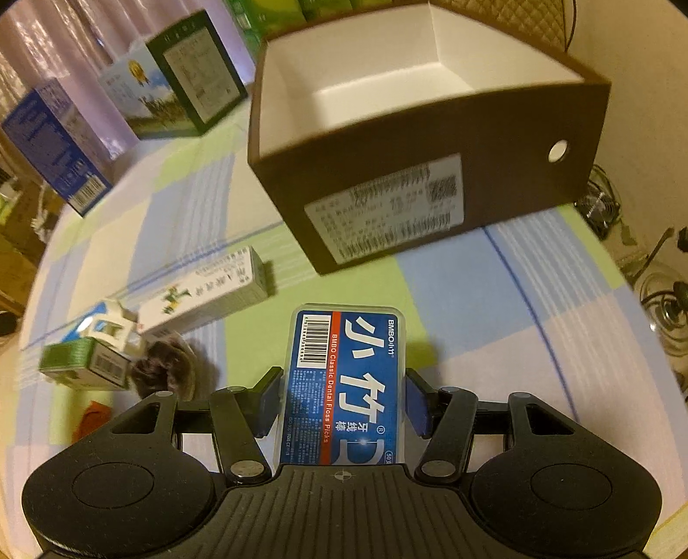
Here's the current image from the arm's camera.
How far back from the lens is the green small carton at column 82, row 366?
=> The camera is 20.8 cm from the green small carton at column 82, row 366.
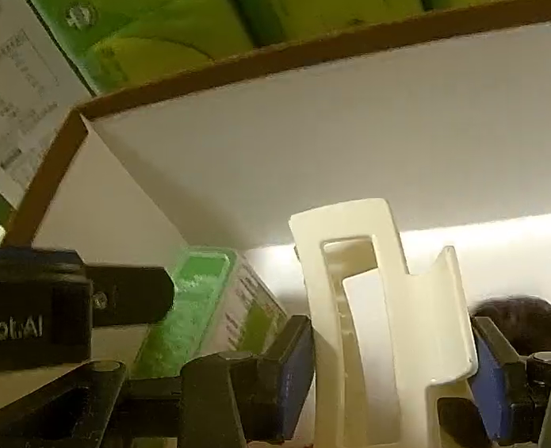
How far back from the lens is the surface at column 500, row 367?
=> The camera is 10.0 cm from the surface at column 500, row 367.
